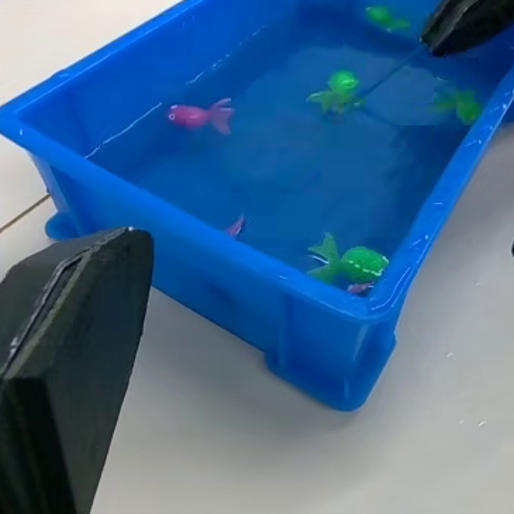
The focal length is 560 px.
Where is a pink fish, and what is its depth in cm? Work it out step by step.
Position in the image: (187, 116)
Endpoints: (168, 116), (230, 116)
Span in pixels = 230 - 168 = 62 px
True span ≈ 3.6 cm
Distance = focal length · true span / span in pixels = 560 · 3.6 / 62 = 32.5 cm
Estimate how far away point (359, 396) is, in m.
0.233
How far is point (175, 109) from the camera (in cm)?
32.7
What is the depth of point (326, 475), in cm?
21.8
